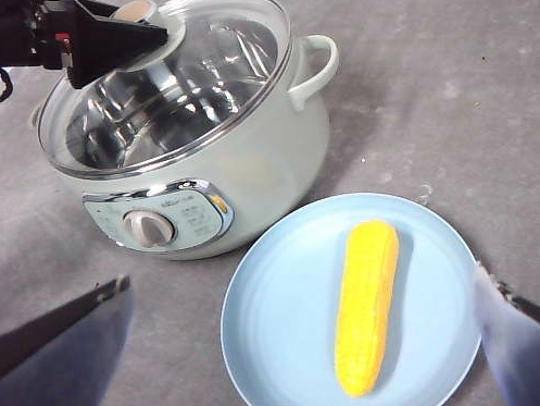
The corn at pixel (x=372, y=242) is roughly 1.4 in across.
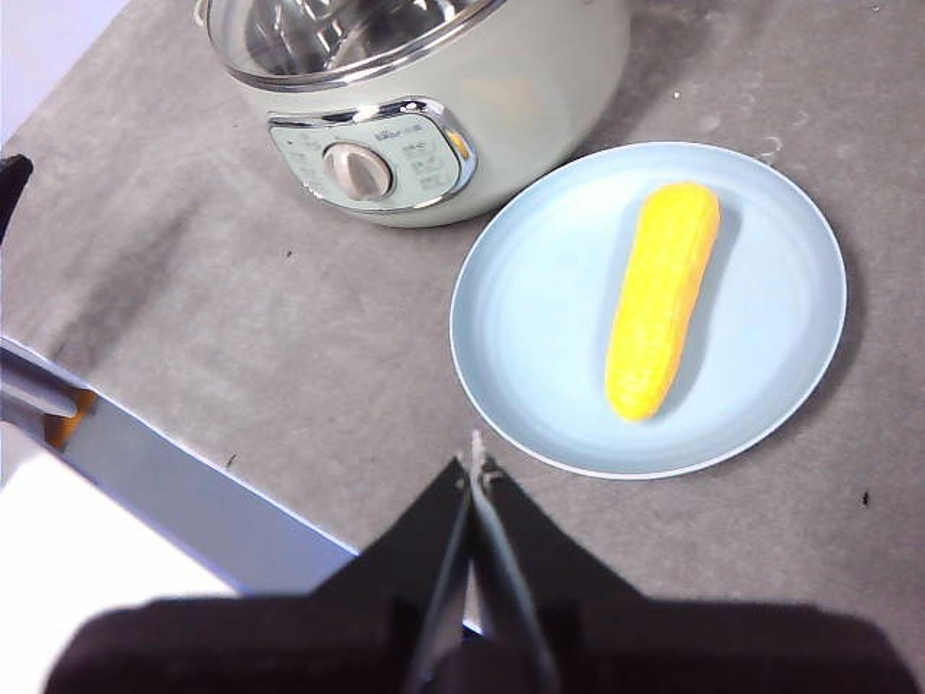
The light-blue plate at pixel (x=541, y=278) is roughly 7.9 in across.
